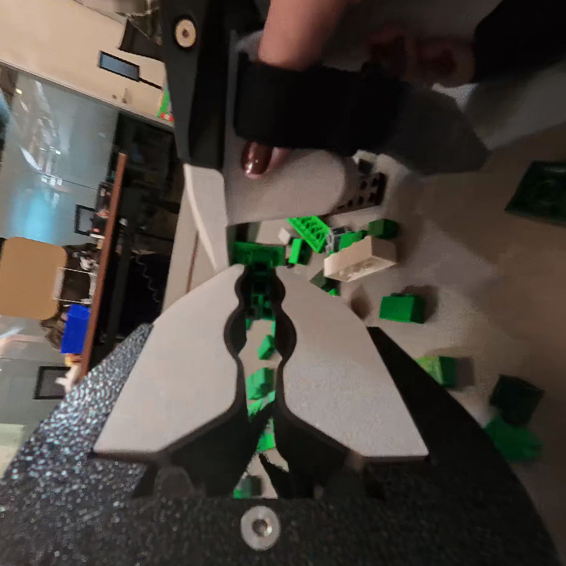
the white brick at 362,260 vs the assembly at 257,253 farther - The white brick
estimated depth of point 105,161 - 353.9 centimetres
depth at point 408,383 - 8.0 centimetres
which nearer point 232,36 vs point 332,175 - Point 232,36
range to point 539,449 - 9.9 centimetres
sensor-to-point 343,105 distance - 10.3 centimetres
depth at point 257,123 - 10.6 centimetres
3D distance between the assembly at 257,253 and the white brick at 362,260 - 5.0 centimetres
